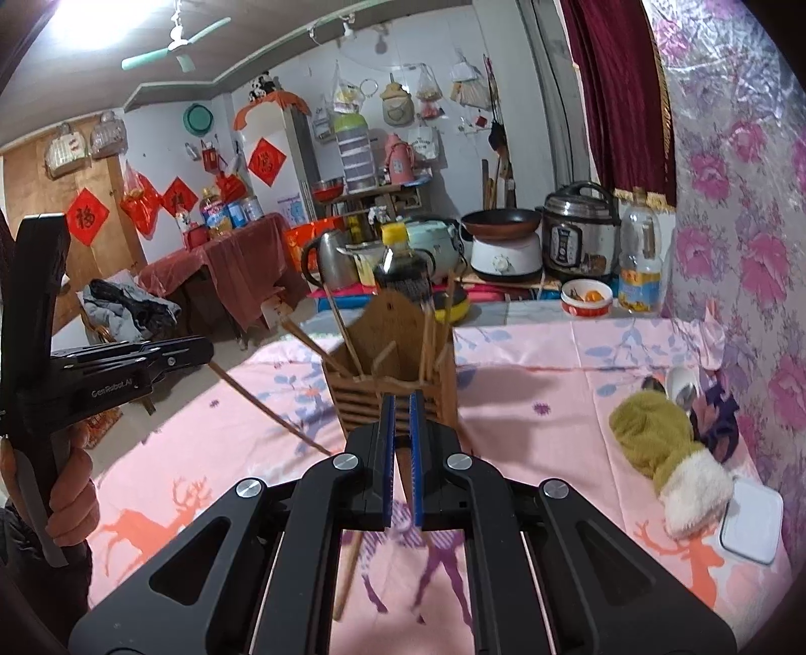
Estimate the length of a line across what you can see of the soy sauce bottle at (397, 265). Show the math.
Actual size ≈ 7.1 cm
Edges: (373, 269), (427, 261)
Apparent size = √((427 - 373)² + (269 - 261)²) = 55 px
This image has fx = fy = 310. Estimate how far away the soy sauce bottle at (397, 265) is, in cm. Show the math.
Distance from the camera = focal length · actual size / apparent size = 310 · 7.1 / 55 = 40.0 cm
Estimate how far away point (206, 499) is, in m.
0.31
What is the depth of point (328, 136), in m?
2.23
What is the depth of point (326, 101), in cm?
207.9
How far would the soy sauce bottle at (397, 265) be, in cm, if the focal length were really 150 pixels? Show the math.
Distance from the camera = focal length · actual size / apparent size = 150 · 7.1 / 55 = 19.4 cm
